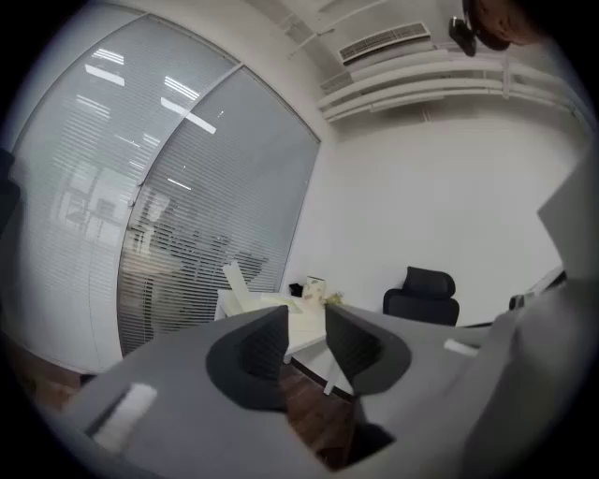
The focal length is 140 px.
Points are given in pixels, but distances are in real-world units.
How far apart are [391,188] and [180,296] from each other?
1686 millimetres

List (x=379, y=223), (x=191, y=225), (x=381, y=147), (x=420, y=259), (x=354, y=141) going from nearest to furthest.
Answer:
(x=191, y=225) < (x=420, y=259) < (x=379, y=223) < (x=381, y=147) < (x=354, y=141)

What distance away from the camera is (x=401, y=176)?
3.249 feet

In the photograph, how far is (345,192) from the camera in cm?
132.2

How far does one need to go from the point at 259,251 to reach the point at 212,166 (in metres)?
0.65

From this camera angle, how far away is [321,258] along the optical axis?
128.7cm

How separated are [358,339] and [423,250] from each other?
106.6 centimetres

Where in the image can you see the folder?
(244, 297)

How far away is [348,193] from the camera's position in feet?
4.26

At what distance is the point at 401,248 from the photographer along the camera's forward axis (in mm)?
878

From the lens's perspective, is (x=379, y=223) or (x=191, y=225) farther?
(x=379, y=223)

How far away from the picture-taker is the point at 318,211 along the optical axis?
139.7cm

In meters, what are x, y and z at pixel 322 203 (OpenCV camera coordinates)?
(0.221, -0.362, 1.435)

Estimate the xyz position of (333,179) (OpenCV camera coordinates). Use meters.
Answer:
(0.360, -0.656, 1.474)

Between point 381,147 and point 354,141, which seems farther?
point 354,141

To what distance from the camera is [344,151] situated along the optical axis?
148.9cm

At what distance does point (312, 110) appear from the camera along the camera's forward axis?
4.046 feet

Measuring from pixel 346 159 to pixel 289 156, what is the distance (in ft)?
2.37
